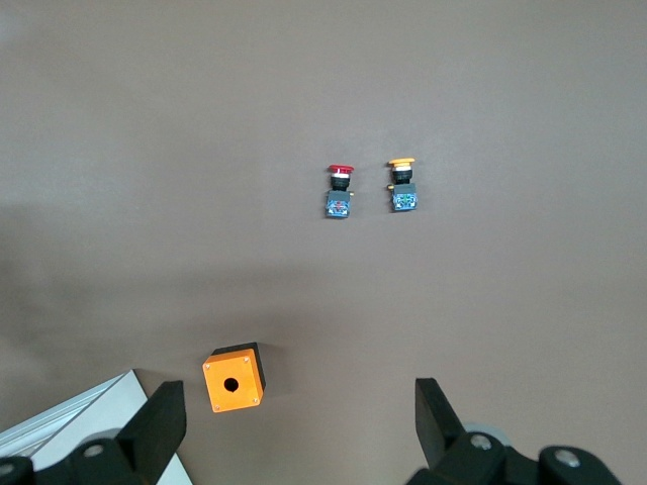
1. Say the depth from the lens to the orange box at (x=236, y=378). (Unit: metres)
approximately 0.572 m
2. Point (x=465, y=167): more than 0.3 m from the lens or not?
yes
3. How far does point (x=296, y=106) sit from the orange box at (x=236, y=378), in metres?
approximately 0.417 m
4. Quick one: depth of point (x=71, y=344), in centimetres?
approximately 63.8 cm
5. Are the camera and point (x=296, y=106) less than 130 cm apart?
yes
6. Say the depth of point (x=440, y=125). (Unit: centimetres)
approximately 59.6 cm
